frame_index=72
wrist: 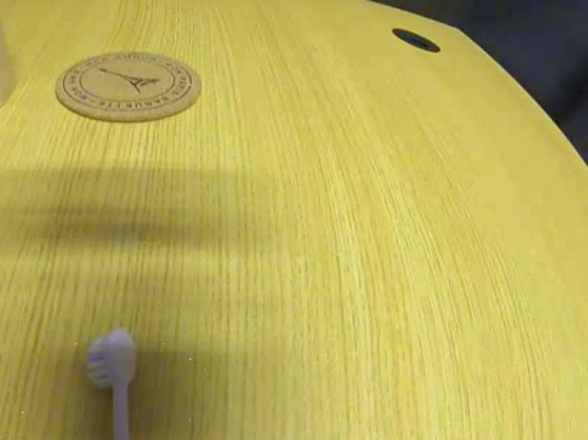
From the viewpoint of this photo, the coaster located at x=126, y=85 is 265 mm away.
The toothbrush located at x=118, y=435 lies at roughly 123 mm from the camera.
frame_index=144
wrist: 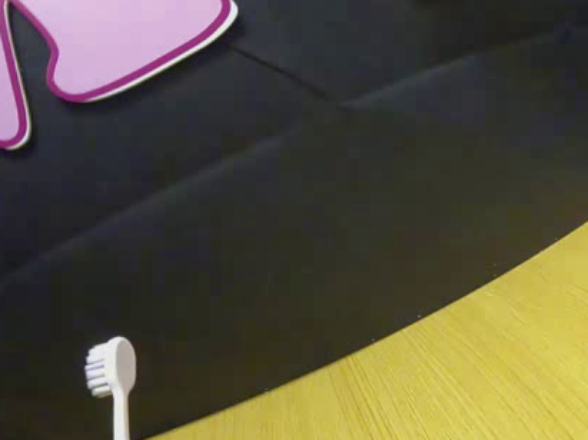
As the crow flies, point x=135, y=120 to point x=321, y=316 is 239 mm.
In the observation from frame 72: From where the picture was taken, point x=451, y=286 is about 223 mm away.
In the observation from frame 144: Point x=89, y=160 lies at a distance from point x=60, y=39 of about 112 mm.
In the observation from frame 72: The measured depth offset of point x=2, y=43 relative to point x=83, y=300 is 44 mm.
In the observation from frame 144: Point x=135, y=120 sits 321 mm from the camera.
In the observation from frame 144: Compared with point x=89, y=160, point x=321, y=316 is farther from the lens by 81 mm.
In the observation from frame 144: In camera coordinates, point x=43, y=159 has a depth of 308 mm.
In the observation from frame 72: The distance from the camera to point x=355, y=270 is 209 mm.
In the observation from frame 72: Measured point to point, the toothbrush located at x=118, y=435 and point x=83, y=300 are 62 mm apart.
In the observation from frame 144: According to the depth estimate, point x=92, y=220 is 330 mm from the camera.
